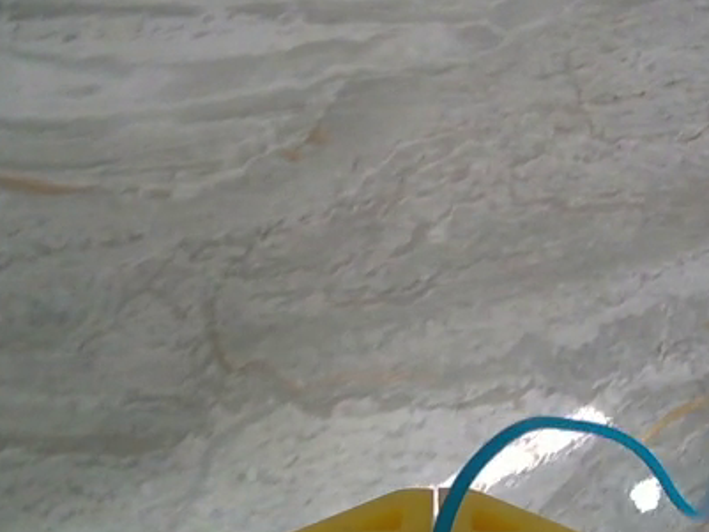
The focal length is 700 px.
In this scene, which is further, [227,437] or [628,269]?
[628,269]

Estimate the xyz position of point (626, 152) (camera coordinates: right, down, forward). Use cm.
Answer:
(7.5, -3.1, 18.5)

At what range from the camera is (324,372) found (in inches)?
6.63

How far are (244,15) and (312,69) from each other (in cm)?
2.0

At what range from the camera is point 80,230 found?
16.0 centimetres

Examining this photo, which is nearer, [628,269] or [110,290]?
[110,290]

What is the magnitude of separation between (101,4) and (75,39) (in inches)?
0.40

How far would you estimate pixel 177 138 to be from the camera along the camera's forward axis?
0.164m

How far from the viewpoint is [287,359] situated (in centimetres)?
16.7

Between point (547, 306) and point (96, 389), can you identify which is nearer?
point (96, 389)

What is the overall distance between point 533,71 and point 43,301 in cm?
13.1

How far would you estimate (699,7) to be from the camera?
0.626 ft

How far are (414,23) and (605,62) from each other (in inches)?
2.15

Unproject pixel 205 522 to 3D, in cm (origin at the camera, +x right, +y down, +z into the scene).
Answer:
(-3.4, 5.9, 16.3)

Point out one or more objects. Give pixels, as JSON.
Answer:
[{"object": "blue cable", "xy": [554, 425]}]

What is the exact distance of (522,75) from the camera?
180 millimetres

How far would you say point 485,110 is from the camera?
0.178 metres

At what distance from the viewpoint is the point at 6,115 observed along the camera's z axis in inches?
6.21
